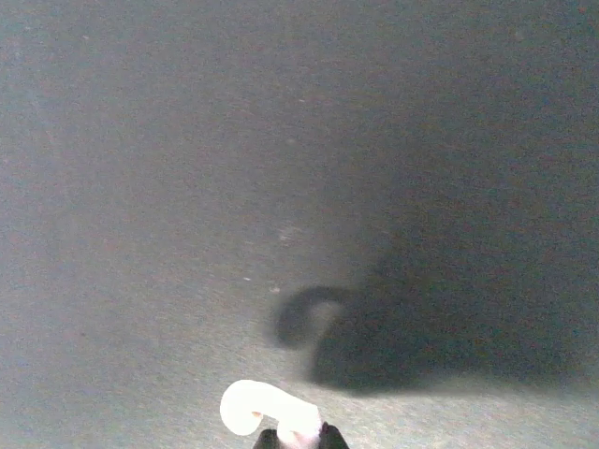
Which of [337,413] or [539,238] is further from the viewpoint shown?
[337,413]

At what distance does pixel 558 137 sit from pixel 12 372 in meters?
0.219

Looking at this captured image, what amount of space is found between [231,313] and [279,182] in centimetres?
4.6

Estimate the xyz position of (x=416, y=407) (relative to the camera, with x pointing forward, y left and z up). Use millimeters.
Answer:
(114, -33, -51)

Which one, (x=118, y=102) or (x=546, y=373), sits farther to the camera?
(x=118, y=102)

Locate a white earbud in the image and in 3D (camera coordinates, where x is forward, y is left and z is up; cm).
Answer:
(257, 405), at (11.1, 1.1, -5.0)

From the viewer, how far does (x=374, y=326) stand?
0.378 ft

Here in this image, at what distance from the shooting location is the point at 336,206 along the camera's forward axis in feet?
0.378

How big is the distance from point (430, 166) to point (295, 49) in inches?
1.96

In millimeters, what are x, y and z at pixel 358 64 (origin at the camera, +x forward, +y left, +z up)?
(108, -16, 43)

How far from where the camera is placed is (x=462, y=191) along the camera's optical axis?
0.103 m

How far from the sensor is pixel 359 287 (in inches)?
4.55

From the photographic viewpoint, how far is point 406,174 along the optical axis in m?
0.108

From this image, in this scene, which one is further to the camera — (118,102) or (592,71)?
(118,102)

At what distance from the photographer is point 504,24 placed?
0.096m

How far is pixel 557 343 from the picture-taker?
0.100 metres

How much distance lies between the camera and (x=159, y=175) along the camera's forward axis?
134mm
